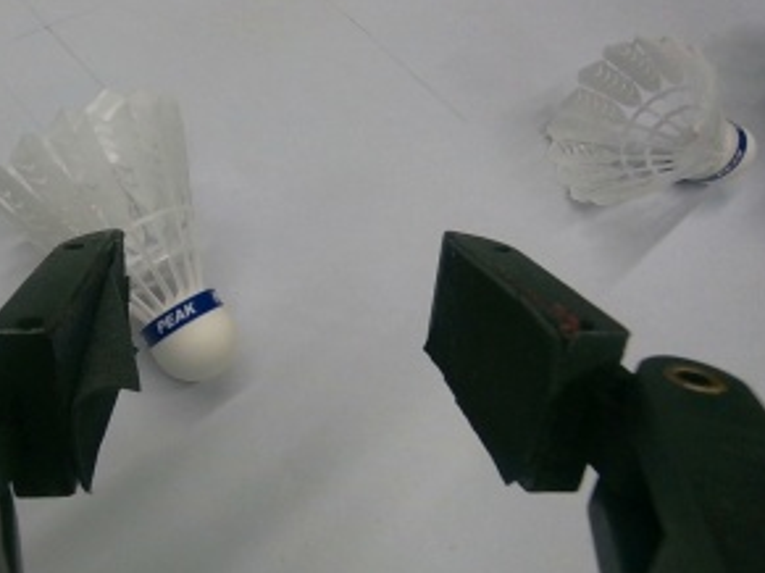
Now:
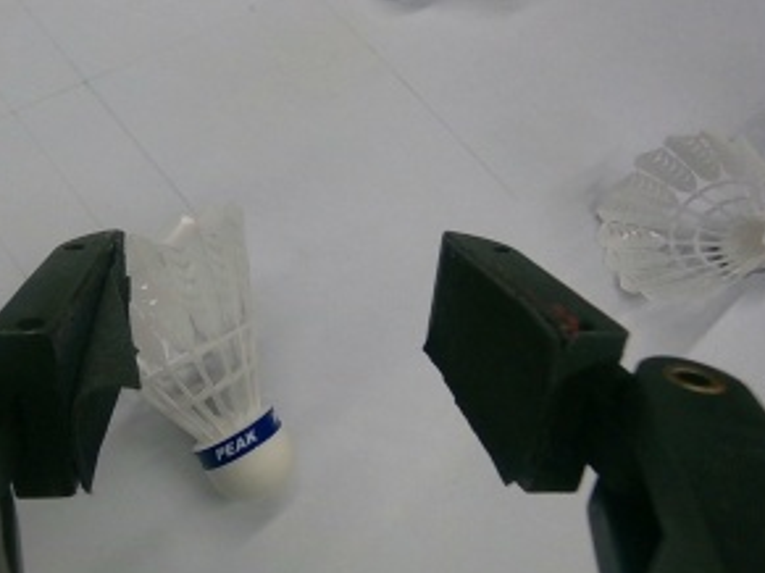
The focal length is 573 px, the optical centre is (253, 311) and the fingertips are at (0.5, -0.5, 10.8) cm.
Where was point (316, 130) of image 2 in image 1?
[267, 64]
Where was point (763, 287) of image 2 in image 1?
[717, 196]
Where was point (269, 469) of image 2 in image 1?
[211, 342]
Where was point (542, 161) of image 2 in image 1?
[492, 89]
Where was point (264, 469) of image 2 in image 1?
[206, 341]
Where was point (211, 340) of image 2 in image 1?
[148, 213]
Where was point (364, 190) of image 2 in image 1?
[313, 117]
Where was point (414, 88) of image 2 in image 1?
[363, 27]
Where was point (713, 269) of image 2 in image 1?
[664, 179]
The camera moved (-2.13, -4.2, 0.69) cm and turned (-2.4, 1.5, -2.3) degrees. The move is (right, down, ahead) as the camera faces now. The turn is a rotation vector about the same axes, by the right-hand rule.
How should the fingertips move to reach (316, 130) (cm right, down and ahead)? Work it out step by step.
Match in image 1: (267, 64)
Lens distortion: small
Without the rotation = (267, 64) rotated by (2.4, -1.5, 2.3) degrees = (263, 36)
Parallax in y = 36 - 130 = -94 px
Pixels from centre = 36 - 311 = -275 px
Depth = (focal length * move down - pixels from centre * move ahead) / parallax = (573 * (-4.2) - (-275) * 0.69) / (-94) = (-2406.6 - (-189.75)) / (-94) = -2216.85 / (-94) = 23.6 cm
Right of the camera = (x - centre x) * depth / focal length = (316 - 253) * 23.6 / 573 = 2.6 cm
Down from the camera = (y - centre y) * depth / focal length = (130 - 311) * 23.6 / 573 = -7.5 cm
From the fingertips = (right, down, depth) - fingertips = (2.6, -7.5, 23.6) - (0.5, -0.5, 10.8) = (2.1, -7.0, 12.8) cm
Between the fingers? no
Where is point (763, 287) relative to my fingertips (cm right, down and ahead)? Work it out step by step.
Match in image 1: (717, 196)
Lens distortion: small
Without the rotation = (717, 196) rotated by (2.4, -1.5, 2.3) degrees = (701, 192)
Parallax in y = 192 - 287 = -95 px
Pixels from centre = 192 - 311 = -119 px
Depth = (focal length * move down - pixels from centre * move ahead) / parallax = (573 * (-4.2) - (-119) * 0.69) / (-95) = (-2406.6 - (-82.11)) / (-95) = -2324.49 / (-95) = 24.5 cm
Right of the camera ≈ 22.1 cm
Down from the camera ≈ -1.0 cm
From the fingertips = (right, down, depth) - fingertips = (22.1, -1.0, 24.5) - (0.5, -0.5, 10.8) = (21.6, -0.5, 13.7) cm
Between the fingers? no
